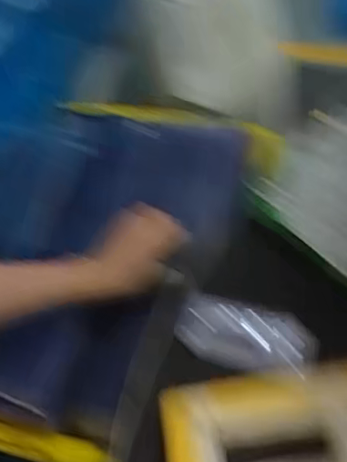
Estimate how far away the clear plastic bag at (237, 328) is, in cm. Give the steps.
Opposite edges: (176, 322), (317, 355)
True size ≈ 13.2 cm
Size in pixels = √((317 − 176)² + (355 − 322)²) = 145 px
Focal length ≈ 540 px
Depth = focal length × true size ÷ size in pixels = 540 × 13.2 ÷ 145 = 49.2 cm
